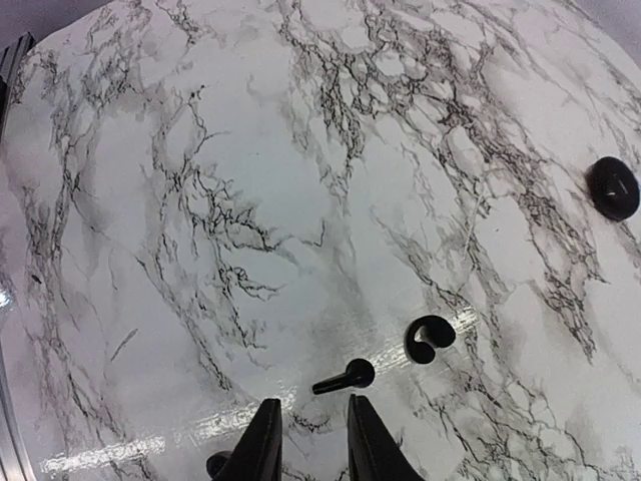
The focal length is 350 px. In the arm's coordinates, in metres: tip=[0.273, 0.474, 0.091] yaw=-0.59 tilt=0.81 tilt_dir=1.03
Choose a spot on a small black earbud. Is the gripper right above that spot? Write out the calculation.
Small black earbud: pixel (359, 375)
Where the gripper would land: (322, 391)
Offset right in the image ≈ 0.019 m
Offset up in the image ≈ 0.008 m
Image right, in the arm's axes = (cos(yaw), sin(yaw)) = (cos(-0.59), sin(-0.59)) = (0.831, -0.556)
Image up, in the arm's axes = (-sin(yaw), cos(yaw)) = (0.556, 0.831)
Move = offset right * image right + offset up * image up = 0.019 * (0.831, -0.556) + 0.008 * (0.556, 0.831) = (0.020, -0.004) m
Goal = tip + move = (0.273, 0.474) + (0.020, -0.004) = (0.293, 0.470) m
Length of the move = sqrt(0.020^2 + (-0.004)^2) = 0.02040 m
Lined up (within 0.02 m)? 0.02040 >= 0.02, so no
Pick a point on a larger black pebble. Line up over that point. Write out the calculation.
Larger black pebble: pixel (604, 177)
Where the gripper would land: (322, 391)
Offset right in the image ≈ 0.209 m
Offset up in the image ≈ 0.118 m
Image right, in the arm's axes = (cos(yaw), sin(yaw)) = (cos(-0.59), sin(-0.59)) = (0.831, -0.556)
Image up, in the arm's axes = (-sin(yaw), cos(yaw)) = (0.556, 0.831)
Move = offset right * image right + offset up * image up = 0.209 * (0.831, -0.556) + 0.118 * (0.556, 0.831) = (0.239, -0.018) m
Goal = tip + move = (0.273, 0.474) + (0.239, -0.018) = (0.512, 0.456) m
Length of the move = sqrt(0.239^2 + (-0.018)^2) = 0.240 m
Lined up to begin with (within 0.02 m)? 0.240 >= 0.02, so no
